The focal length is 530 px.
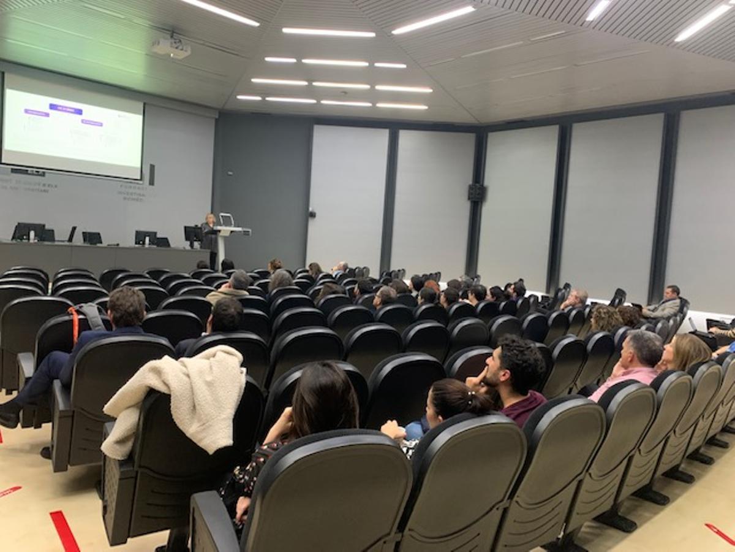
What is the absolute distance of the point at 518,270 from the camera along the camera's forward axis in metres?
14.0

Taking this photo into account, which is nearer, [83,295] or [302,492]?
[302,492]

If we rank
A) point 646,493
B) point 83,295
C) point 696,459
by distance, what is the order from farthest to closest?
point 83,295 → point 696,459 → point 646,493

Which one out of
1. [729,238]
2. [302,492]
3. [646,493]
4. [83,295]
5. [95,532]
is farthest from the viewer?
[729,238]

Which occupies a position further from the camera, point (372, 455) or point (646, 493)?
point (646, 493)

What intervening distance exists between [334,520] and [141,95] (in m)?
13.9

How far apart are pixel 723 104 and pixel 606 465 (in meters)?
10.8

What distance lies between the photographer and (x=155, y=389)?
1.88 meters

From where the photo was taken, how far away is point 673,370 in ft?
9.29

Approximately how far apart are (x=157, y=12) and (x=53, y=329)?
683 cm

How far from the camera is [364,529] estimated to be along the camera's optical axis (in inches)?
58.0

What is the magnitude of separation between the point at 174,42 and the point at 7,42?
143 inches

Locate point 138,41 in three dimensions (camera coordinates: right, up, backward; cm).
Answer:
(-407, 416, -946)

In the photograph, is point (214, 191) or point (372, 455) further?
point (214, 191)

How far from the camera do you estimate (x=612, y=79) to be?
9.84m

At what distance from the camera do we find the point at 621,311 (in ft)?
18.0

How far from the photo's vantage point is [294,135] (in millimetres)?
15125

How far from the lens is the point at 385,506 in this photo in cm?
148

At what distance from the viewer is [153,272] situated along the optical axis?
793 centimetres

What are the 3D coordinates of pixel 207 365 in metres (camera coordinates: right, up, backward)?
(-0.56, -0.31, -1.86)

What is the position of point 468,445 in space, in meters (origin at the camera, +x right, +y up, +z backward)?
(0.31, -0.51, -1.61)

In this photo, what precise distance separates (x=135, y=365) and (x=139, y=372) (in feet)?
2.72

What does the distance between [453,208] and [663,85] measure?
20.5 ft
